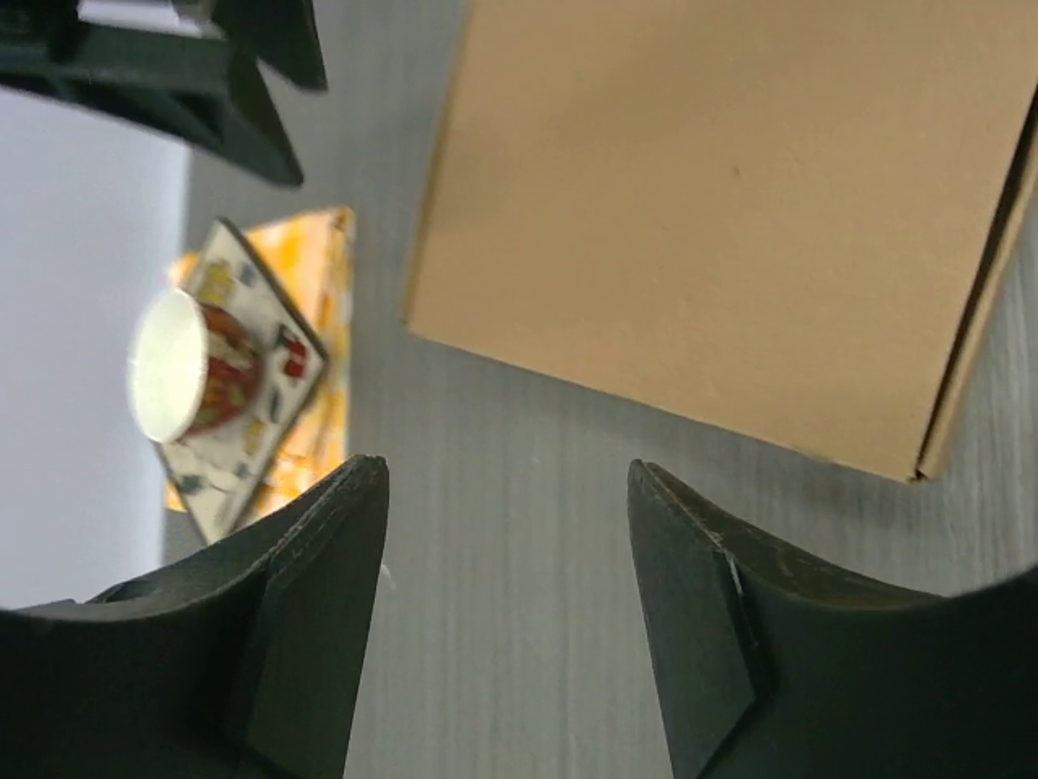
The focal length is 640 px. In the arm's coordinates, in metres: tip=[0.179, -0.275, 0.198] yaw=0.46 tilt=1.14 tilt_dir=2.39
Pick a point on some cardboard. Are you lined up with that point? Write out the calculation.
Cardboard: pixel (730, 215)
Spot straight below the gripper: (752, 475)
Gap right in the image ≈ 0.018 m (measured parallel to the ground, though from here the point appears left of the landing spot)
Gap up in the image ≈ 0.098 m
Image right, in the arm's axes = (cos(yaw), sin(yaw)) = (cos(0.46), sin(0.46)) = (0.896, 0.444)
Image up, in the arm's axes = (-sin(yaw), cos(yaw)) = (-0.444, 0.896)
Move = gap right * image right + gap up * image up = 0.018 * (0.896, 0.444) + 0.098 * (-0.444, 0.896) = (-0.027, 0.096) m
Goal = tip + move = (0.179, -0.275) + (-0.027, 0.096) = (0.152, -0.179) m
Distance to move = sqrt((-0.027)^2 + 0.096^2) = 0.100 m
Lined up (within 0.02 m)? 0.100 >= 0.02, so no
